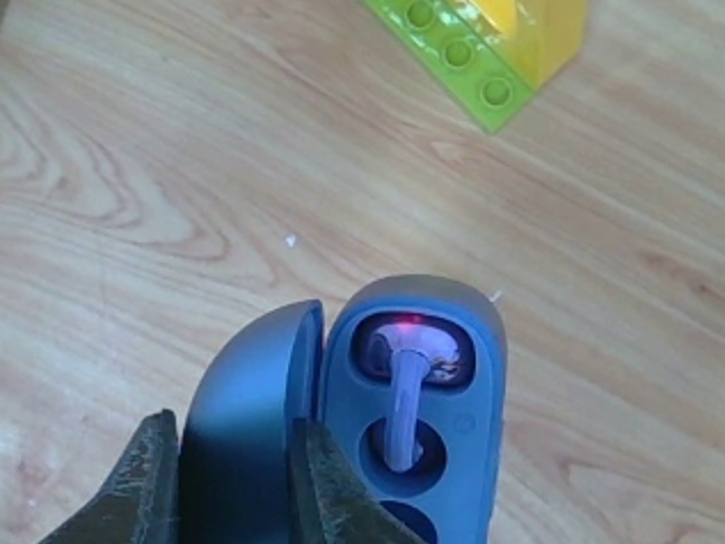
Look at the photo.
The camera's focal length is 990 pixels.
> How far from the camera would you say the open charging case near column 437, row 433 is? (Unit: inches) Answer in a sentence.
The distance from the camera to the open charging case near column 437, row 433 is 5.7 in.
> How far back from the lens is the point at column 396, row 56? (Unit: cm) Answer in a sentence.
Relative to the camera, the point at column 396, row 56 sits at a depth of 31.1 cm.
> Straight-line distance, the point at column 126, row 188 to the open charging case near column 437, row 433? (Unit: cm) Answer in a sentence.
The distance separating the point at column 126, row 188 and the open charging case near column 437, row 433 is roughly 19.1 cm.
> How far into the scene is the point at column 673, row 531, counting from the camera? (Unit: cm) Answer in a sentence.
The depth of the point at column 673, row 531 is 31.6 cm.
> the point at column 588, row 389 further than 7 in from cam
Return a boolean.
true
